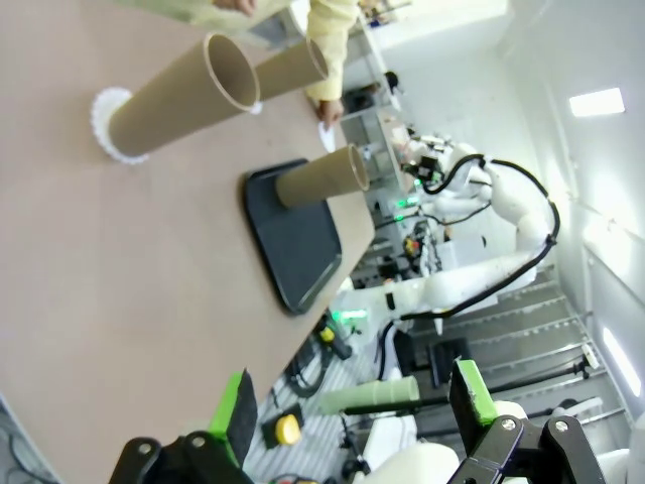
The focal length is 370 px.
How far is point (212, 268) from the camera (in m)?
0.470
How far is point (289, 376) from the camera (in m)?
0.826
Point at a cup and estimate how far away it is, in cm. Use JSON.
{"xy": [339, 173], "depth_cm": 62.0}
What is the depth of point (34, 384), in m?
0.217
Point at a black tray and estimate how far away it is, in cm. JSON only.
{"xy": [296, 239], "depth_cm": 71.0}
